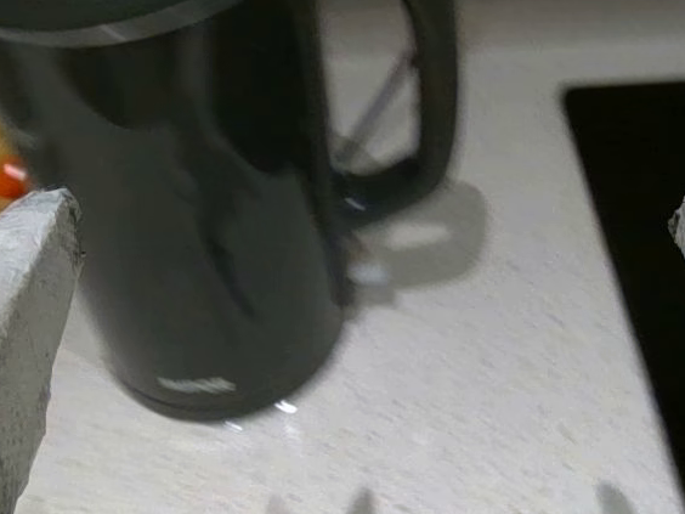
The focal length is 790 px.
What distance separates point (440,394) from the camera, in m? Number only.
0.422
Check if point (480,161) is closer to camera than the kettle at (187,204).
no
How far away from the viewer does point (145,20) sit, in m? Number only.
0.246
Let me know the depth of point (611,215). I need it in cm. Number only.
49.0
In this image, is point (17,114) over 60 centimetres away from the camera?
no
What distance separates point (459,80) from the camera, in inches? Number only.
12.6
